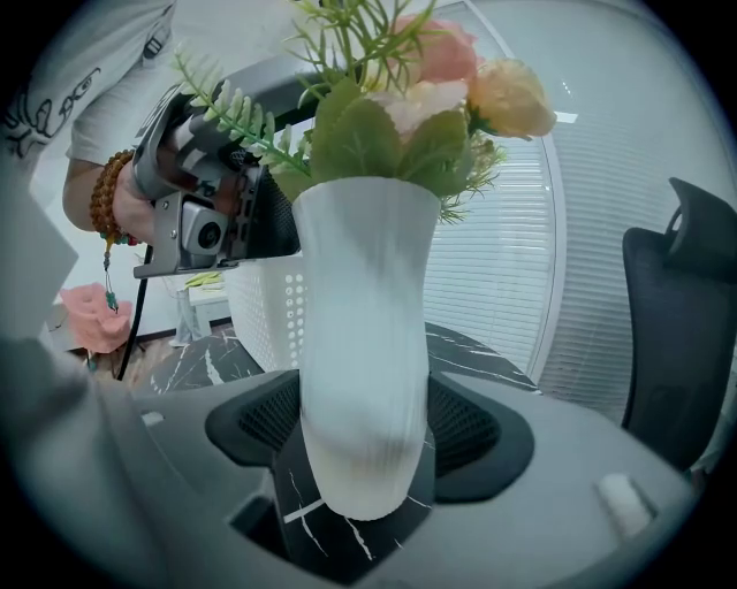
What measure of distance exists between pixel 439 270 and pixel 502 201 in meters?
0.326

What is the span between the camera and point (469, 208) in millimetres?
520

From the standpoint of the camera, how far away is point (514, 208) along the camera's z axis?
42.9cm

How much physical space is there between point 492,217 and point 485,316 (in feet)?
1.102

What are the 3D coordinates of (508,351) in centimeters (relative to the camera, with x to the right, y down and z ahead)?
(48.4, 20.8, 48.8)

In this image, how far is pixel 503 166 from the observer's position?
414 mm

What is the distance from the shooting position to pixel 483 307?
1.761ft

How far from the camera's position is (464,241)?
21.59 inches

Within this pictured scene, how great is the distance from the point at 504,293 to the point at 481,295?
0.253 feet

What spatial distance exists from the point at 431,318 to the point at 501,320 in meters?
0.256

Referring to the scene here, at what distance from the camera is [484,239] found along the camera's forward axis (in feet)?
1.663

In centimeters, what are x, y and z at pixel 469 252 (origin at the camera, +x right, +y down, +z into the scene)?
(34.8, -13.4, 54.4)

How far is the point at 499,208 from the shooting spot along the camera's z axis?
0.458 meters

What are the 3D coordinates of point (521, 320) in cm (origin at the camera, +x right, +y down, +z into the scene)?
(50.1, 9.5, 45.9)

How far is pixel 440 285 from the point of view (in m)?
0.624

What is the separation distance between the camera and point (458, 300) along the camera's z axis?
0.587 meters
